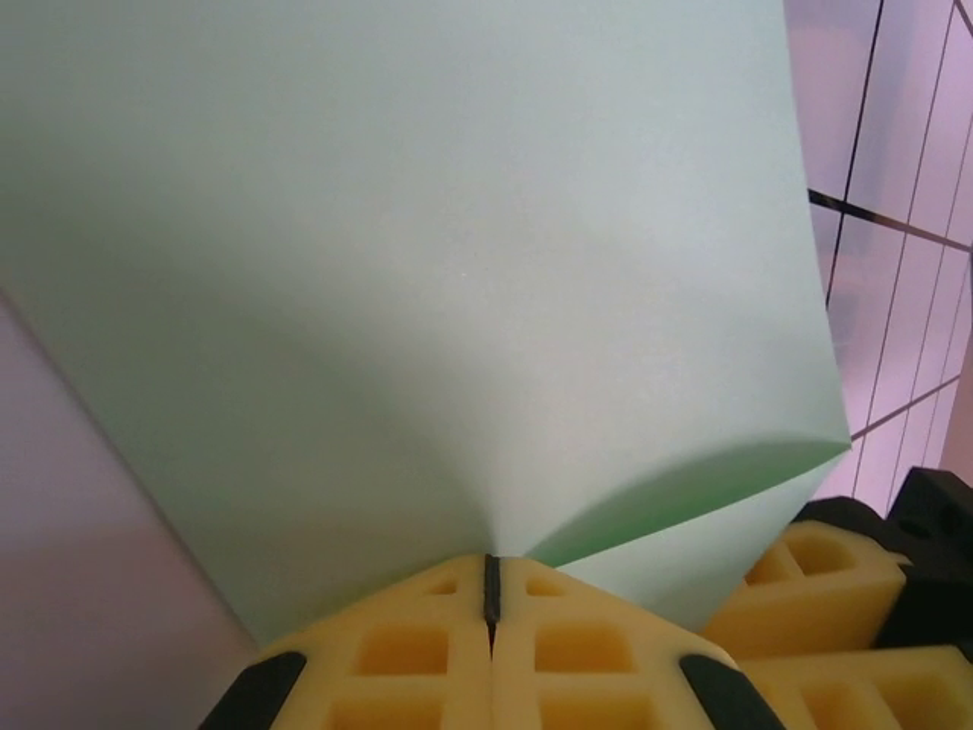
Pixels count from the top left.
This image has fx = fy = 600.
**Question:** What left/right and up/down correction puts the sheet located at <426, 274> dead ahead of the jaws?
**Answer:** left 1.0 cm, then up 4.6 cm

**Question:** What is the remaining forward travel for the fingers to reach the sheet located at <426, 274>?
**Answer:** 1.4 cm

